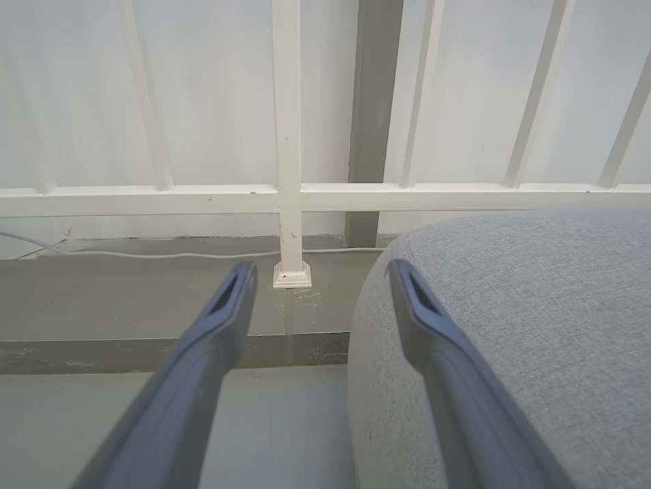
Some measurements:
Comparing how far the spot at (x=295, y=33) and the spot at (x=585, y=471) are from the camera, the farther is the spot at (x=295, y=33).
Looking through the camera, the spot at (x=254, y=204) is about 55.0 cm away.
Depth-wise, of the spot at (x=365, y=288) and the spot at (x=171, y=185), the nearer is the spot at (x=365, y=288).
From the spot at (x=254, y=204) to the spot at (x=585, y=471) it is 50.1 cm.
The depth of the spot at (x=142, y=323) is 52.6 cm.
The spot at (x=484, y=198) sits 58.4 cm from the camera.
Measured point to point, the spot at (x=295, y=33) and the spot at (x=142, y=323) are 49.4 cm apart.
